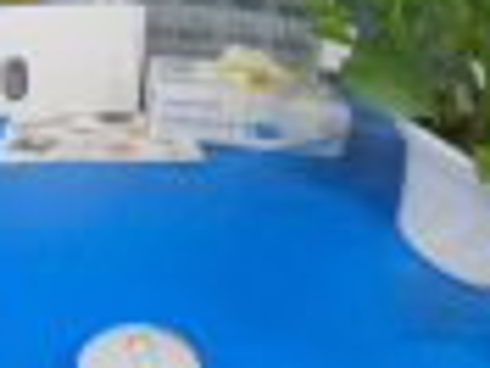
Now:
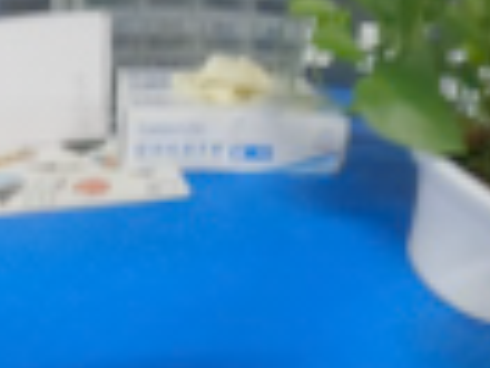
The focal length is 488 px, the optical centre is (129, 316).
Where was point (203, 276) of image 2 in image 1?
[207, 218]
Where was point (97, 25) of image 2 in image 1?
[133, 13]
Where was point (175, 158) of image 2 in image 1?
[194, 131]
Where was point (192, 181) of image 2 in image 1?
[206, 150]
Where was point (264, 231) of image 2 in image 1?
[266, 192]
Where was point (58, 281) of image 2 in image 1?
[82, 211]
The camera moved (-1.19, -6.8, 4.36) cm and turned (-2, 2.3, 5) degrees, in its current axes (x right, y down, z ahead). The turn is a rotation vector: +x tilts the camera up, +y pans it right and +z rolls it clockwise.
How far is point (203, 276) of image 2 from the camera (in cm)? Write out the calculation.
Same point in image 1: (207, 218)
Lens distortion: small
Without the rotation = (207, 218) rotated by (2, -2.3, -5) degrees = (178, 195)
Shift in y = 195 - 276 = -81 px
Pixels from centre = 195 - 316 = -121 px
Depth = (focal length * move down - pixels from centre * move ahead) / shift = (488 * (-6.8) - (-121) * 4.36) / (-81) = (-3318.4 - (-527.56)) / (-81) = -2790.84 / (-81) = 34.5 cm
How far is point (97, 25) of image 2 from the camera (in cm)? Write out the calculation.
Same point in image 1: (133, 13)
Lens distortion: too large to triangulate
Depth by eye: about 40.1 cm
